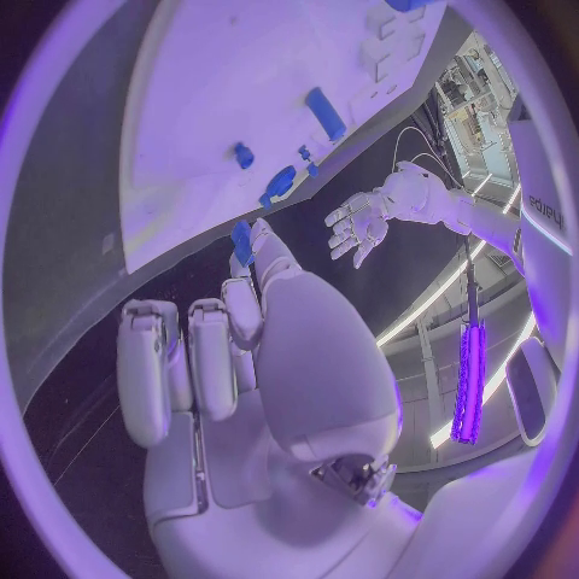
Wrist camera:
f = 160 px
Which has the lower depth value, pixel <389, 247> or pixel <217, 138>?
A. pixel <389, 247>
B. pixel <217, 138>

B.

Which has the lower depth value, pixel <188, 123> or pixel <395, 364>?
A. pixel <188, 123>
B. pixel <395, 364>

A.

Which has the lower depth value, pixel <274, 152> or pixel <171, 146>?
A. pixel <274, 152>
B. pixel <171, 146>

B.

